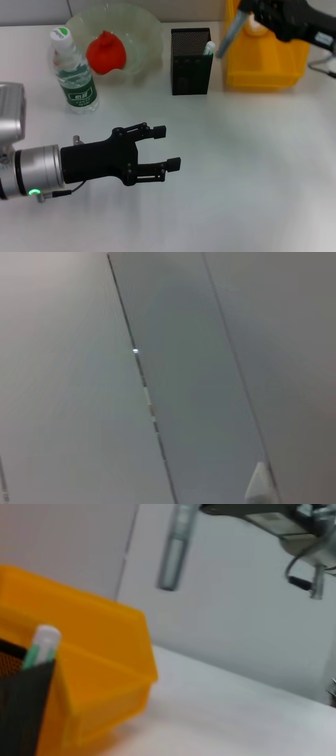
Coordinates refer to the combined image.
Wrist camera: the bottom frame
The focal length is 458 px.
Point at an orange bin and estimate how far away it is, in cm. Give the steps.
Location: (87, 655)
Endpoints: (50, 579), (109, 742)
Size in pixels = √((109 - 50)² + (742 - 579)²) = 173 px
True size ≈ 18.9 cm
Depth = focal length · true size / size in pixels = 458 · 18.9 / 173 = 50.0 cm
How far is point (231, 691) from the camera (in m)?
0.692
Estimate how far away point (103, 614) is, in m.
0.487
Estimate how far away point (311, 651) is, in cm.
79.6
